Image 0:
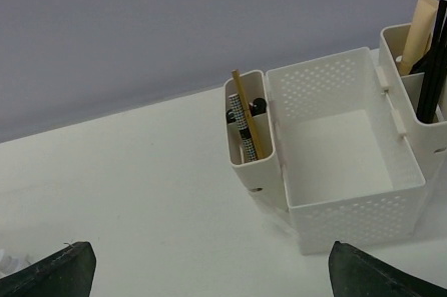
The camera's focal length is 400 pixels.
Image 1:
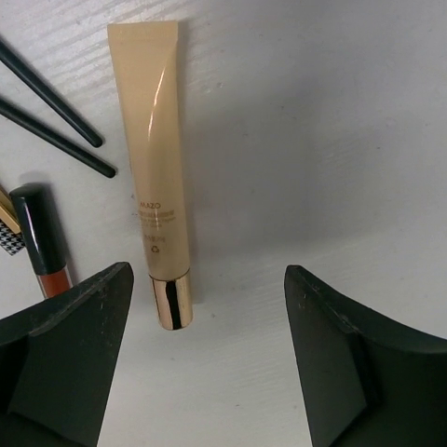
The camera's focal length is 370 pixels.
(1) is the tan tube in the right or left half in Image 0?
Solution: right
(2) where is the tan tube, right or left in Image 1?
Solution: left
